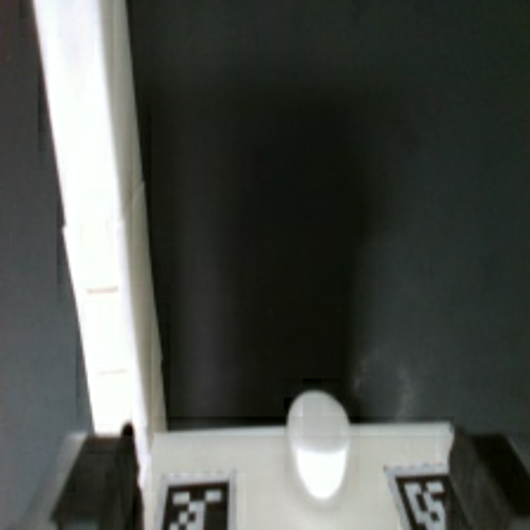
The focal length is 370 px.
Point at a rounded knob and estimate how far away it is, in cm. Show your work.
Position in the image: (320, 446)
Edges: (289, 447), (348, 447)
Size in the image = 348 - 289 = 59 px
Real size ~ 1.7 cm
Depth = focal length * real size / size in the image = 370 * 1.7 / 59 = 10.7 cm
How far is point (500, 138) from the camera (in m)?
0.17
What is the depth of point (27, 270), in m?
0.17
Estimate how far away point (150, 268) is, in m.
0.17
